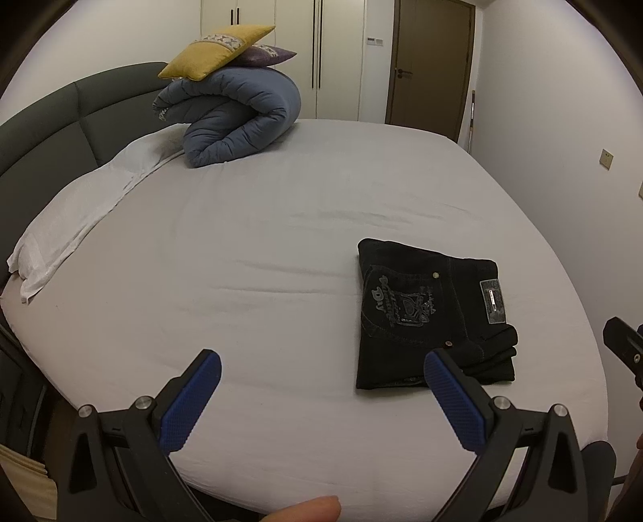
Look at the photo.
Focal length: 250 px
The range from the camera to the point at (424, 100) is 94.1 inches.
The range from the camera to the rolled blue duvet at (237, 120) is 30.9 inches.
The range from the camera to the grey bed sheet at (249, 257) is 17.3 inches.
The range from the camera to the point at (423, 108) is 97.9 inches.
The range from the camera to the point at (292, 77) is 75.7 inches.
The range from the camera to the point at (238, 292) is 14.9 inches.
